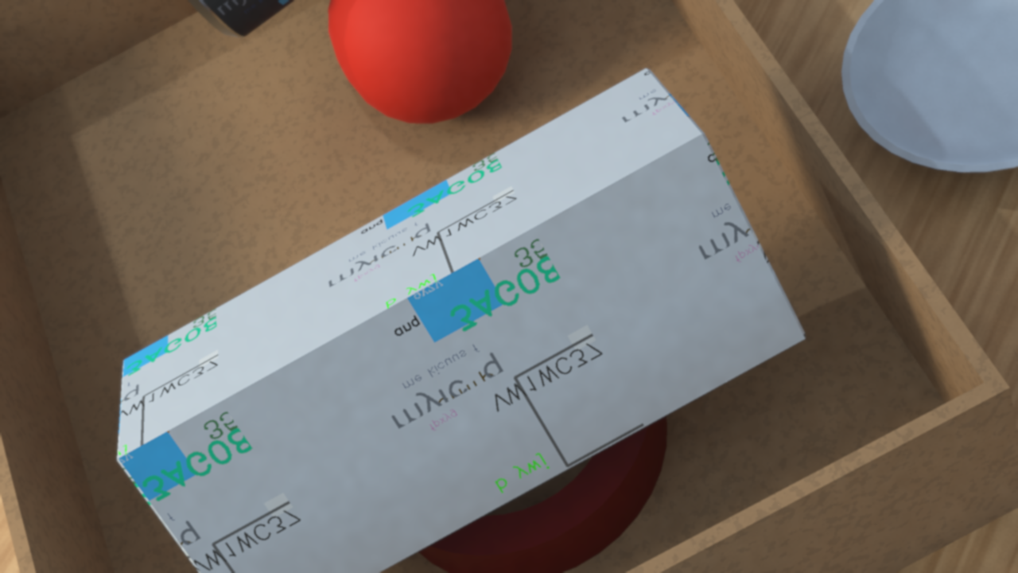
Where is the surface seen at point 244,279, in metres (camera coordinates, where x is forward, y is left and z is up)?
(0.734, 0.106, 0.003)

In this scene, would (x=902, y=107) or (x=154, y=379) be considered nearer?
(x=154, y=379)

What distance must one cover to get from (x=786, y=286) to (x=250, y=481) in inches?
8.30

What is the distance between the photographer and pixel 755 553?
1.779 ft

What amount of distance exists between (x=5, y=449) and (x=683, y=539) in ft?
0.768

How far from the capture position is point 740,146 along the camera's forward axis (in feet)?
2.275

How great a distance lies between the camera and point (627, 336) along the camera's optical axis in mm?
559

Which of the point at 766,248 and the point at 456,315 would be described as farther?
the point at 766,248

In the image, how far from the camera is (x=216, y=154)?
77.6 centimetres

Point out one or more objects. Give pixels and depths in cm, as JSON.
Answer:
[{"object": "box", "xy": [456, 348], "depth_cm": 55.1}]

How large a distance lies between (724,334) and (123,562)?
9.97 inches

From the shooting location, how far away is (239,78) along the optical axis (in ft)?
2.613

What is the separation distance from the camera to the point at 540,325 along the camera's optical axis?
55.3 centimetres

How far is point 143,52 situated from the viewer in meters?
0.824

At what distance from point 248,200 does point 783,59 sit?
225 millimetres

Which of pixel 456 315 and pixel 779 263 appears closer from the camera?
pixel 456 315

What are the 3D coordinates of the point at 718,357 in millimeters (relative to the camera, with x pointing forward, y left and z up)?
(567, -65, -22)

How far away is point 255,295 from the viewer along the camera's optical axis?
0.601m
